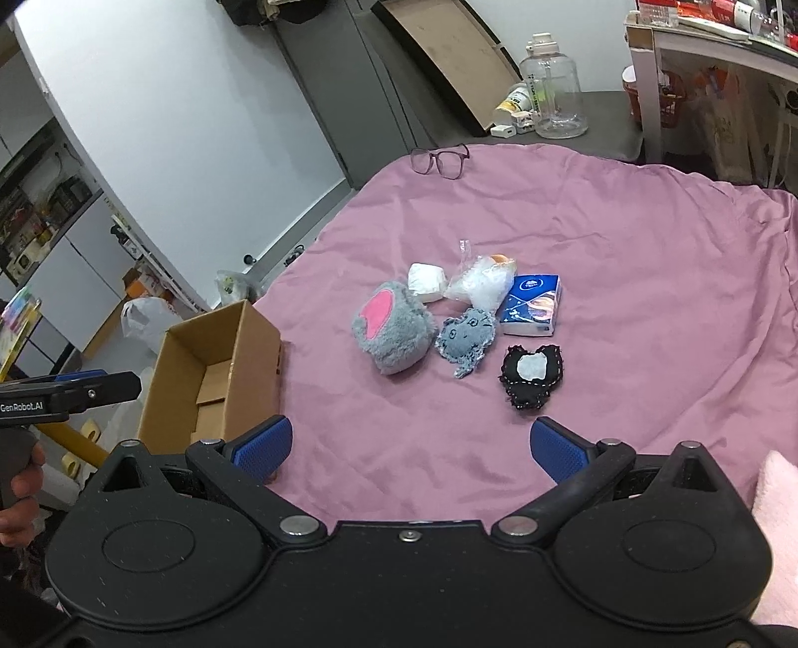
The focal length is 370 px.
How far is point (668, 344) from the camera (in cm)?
29.0
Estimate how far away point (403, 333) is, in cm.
35.6
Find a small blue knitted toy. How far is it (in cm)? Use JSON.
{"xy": [467, 337], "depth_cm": 36.5}
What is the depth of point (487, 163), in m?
0.59
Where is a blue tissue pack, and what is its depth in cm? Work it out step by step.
Location: (531, 304)
Endpoints: (504, 302), (558, 307)
Size in pixels = sqrt((558 - 504)^2 + (307 - 302)^2) = 54 px
True size: about 5.5 cm
Depth = focal length * true size / size in pixels = 370 * 5.5 / 54 = 37.7 cm
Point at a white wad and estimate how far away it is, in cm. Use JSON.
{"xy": [425, 280], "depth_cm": 44.1}
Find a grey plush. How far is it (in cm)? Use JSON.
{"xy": [392, 332], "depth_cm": 35.6}
